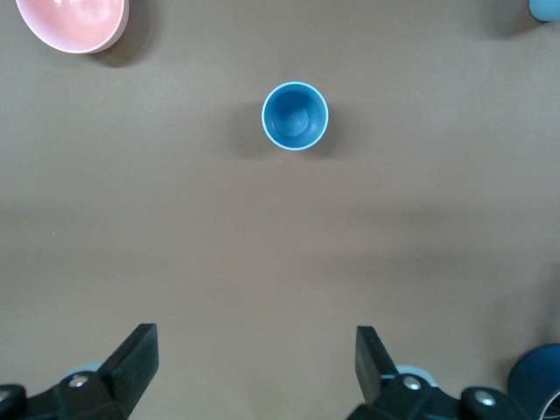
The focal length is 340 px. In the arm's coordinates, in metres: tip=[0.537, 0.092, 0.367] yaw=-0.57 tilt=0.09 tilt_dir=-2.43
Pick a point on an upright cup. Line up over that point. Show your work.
Upright cup: pixel (297, 116)
Where the gripper would land: (278, 202)
Error right in the image ≈ 0.029 m
Error up in the image ≈ 0.129 m
Image right, in the arm's axes = (cos(yaw), sin(yaw)) = (cos(-0.57), sin(-0.57)) = (0.842, -0.540)
Image up, in the arm's axes = (-sin(yaw), cos(yaw)) = (0.540, 0.842)
Move = error right × image right + error up × image up = 0.029 × (0.842, -0.540) + 0.129 × (0.540, 0.842) = (0.094, 0.093) m
Goal = tip + move = (0.537, 0.092) + (0.094, 0.093) = (0.631, 0.185) m
Distance to move = √(0.094² + 0.093²) = 0.132 m
Lined up before the move (within 0.02 m)? 0.132 ≥ 0.02, so no
